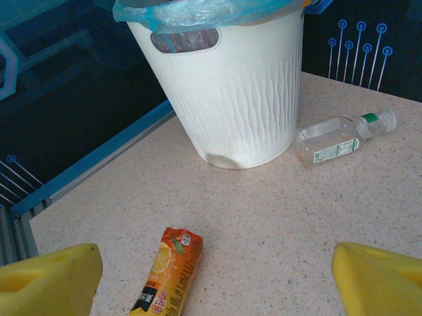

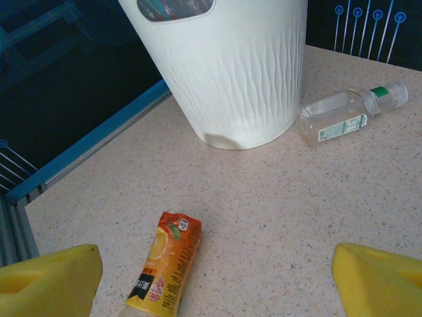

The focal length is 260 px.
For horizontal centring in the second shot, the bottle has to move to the left.
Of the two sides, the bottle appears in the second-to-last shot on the right.
